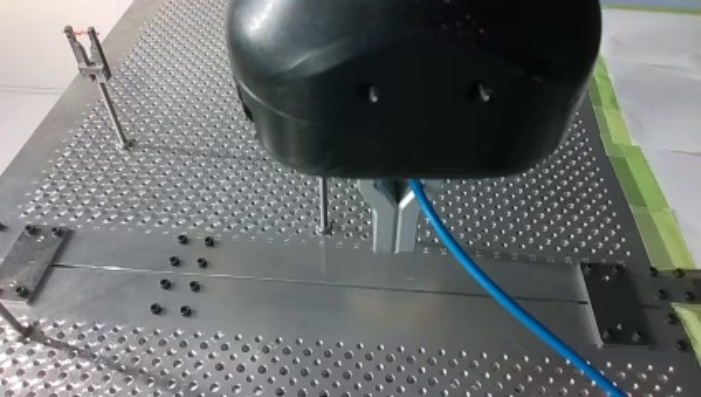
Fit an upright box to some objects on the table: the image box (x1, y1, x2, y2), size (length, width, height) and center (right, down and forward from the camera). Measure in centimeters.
1. thin metal rod: [317, 177, 331, 233], [1.7, 1.2, 6.5], [-3.0, 1.1, 57.1] cm

